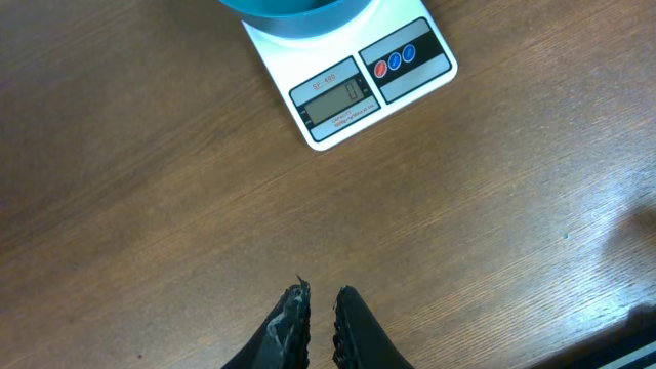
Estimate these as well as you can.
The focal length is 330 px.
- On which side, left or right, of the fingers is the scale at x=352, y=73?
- Right.
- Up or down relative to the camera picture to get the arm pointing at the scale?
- Up.
